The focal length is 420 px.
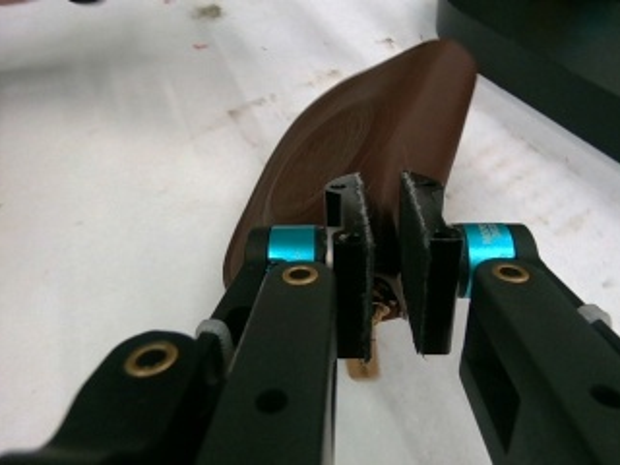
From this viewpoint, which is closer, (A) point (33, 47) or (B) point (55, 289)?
(B) point (55, 289)

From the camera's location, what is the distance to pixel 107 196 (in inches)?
8.96

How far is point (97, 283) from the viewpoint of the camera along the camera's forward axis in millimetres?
193

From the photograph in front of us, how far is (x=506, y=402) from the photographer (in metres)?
0.069

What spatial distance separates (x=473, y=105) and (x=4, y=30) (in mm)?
390

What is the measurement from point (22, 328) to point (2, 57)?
26.5 cm

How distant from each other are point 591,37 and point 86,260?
12.50 inches

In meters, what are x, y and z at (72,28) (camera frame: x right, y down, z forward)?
(-0.194, -0.169, 0.363)

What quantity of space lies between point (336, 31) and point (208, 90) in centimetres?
10.2

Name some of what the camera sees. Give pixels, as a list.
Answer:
- pouch (372, 136)

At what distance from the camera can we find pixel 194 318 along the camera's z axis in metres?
0.174

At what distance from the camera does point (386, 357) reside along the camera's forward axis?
5.92 inches

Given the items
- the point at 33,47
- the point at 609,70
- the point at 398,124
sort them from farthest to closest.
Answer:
the point at 33,47
the point at 609,70
the point at 398,124

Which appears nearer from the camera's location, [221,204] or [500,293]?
[500,293]

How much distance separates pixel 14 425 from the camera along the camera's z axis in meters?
0.159

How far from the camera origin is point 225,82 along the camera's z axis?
279mm

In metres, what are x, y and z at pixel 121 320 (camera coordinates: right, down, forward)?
(-0.077, 0.036, 0.179)

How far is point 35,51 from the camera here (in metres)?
0.344
